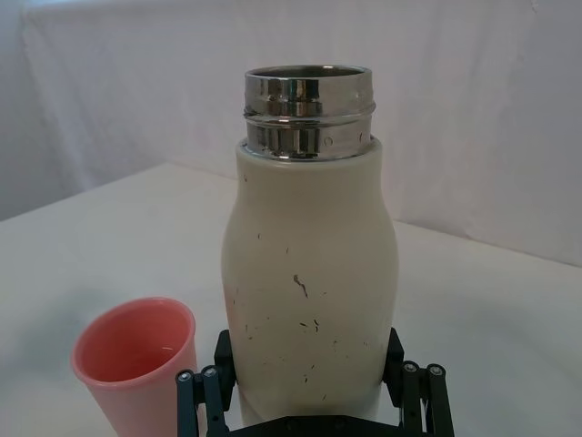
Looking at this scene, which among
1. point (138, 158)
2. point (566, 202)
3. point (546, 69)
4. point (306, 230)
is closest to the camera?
point (306, 230)

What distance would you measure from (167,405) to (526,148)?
391mm

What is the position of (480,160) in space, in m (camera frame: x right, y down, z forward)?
(0.205, -0.070, 0.391)

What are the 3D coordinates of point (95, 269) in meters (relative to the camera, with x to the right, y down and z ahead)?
(-0.232, 0.052, 0.417)

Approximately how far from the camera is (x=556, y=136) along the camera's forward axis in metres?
0.343

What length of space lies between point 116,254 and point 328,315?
40.1 centimetres

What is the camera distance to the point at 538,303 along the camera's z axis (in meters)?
0.337

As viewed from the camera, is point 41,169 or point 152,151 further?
point 41,169

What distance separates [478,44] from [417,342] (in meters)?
0.290

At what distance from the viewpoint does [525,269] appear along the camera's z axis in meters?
0.384

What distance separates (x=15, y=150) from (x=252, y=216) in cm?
100.9

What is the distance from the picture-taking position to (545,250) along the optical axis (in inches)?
15.51

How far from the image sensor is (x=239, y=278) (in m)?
0.120

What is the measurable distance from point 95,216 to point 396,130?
45.1 centimetres

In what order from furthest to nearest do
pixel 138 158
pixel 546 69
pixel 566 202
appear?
pixel 138 158 > pixel 566 202 > pixel 546 69

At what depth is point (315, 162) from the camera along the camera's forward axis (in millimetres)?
99

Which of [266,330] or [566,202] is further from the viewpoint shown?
[566,202]

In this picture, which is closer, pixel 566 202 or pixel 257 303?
pixel 257 303

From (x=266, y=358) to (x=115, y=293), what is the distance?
306mm

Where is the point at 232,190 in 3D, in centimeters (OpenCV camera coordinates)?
(-10.3, -5.6, 60.0)

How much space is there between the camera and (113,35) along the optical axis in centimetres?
63.9

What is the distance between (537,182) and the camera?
369 mm

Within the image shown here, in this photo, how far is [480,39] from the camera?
0.344 m
